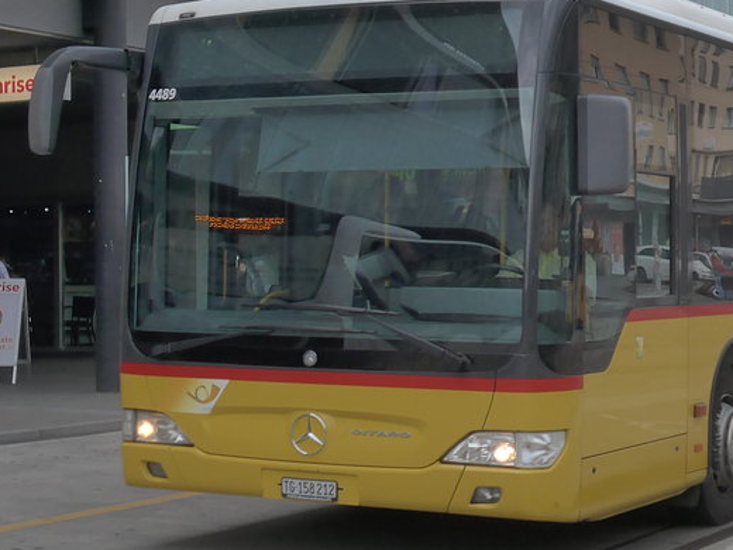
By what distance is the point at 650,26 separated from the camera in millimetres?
8983

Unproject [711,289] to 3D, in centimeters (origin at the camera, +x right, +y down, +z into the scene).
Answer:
(199, 9, 943)

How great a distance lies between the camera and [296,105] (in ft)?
27.2

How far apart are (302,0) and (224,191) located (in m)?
1.07

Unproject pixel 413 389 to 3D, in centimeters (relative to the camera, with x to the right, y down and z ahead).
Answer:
(23, 55, 784)

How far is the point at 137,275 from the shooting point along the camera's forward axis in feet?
28.5

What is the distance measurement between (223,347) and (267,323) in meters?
0.28

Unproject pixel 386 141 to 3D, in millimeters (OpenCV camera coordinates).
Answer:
(101, -655, 8013)

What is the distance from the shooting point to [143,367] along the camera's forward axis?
8568mm

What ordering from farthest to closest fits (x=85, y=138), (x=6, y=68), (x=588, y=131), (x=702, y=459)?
(x=85, y=138) > (x=6, y=68) > (x=702, y=459) > (x=588, y=131)

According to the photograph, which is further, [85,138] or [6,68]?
[85,138]

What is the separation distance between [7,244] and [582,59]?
76.9 feet

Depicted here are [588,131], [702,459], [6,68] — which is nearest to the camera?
[588,131]

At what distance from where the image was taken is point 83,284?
3031cm

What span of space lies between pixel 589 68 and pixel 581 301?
46.9 inches

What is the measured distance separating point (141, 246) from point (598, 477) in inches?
105

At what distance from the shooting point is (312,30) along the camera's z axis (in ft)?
27.5

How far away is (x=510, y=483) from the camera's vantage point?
7.74 m

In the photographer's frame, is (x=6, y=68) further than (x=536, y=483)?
Yes

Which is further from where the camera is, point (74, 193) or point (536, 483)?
point (74, 193)

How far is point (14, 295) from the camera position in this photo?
71.2 feet

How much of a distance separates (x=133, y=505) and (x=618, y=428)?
3.99 m

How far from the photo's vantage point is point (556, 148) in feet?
25.6
